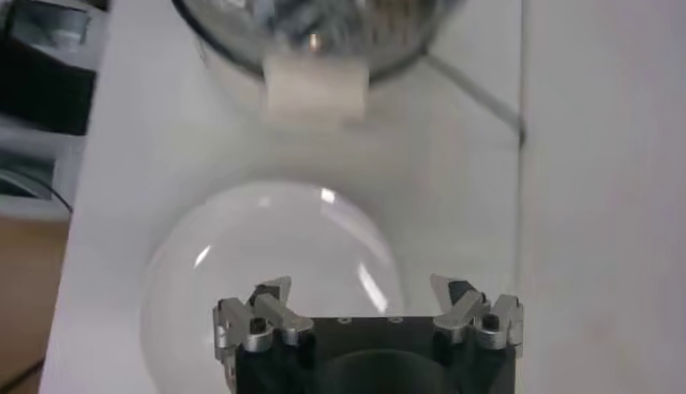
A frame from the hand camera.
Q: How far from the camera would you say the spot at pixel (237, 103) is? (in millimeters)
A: 465 millimeters
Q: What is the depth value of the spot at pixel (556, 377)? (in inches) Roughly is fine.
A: 20 inches
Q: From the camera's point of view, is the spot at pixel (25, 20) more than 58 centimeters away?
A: yes
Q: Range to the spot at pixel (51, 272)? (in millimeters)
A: 1027 millimeters
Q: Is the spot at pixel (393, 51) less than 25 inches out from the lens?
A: yes
